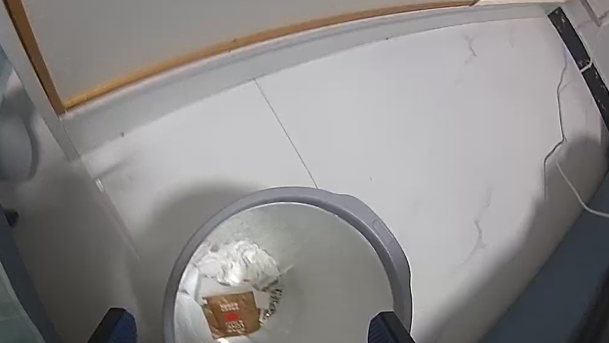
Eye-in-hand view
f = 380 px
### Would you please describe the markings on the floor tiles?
The pale tiles have faint grey, marble-like veins.

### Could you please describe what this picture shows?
The picture looks down on a round bin with a grey rim, holding crumpled white material and a brown wrapper, on a pale tiled floor beside a white panel with wood-coloured edging.

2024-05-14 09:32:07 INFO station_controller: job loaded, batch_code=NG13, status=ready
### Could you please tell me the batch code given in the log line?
The batch code is NG13.

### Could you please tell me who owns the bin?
I'm sorry, but the photo can't show who owns the bin.

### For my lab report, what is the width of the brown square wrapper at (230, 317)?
Approx. 6.8 cm.

